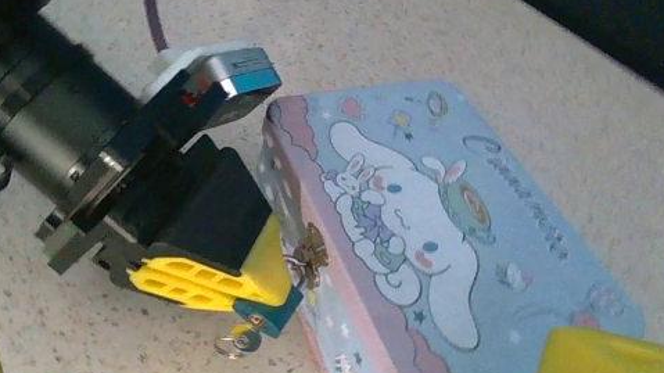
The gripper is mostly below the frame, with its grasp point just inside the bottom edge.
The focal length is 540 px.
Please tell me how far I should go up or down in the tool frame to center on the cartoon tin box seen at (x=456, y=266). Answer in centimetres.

8.3 centimetres down.

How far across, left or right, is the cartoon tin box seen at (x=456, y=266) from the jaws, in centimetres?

8.7 centimetres right.

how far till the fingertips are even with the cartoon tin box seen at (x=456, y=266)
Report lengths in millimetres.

130 millimetres.

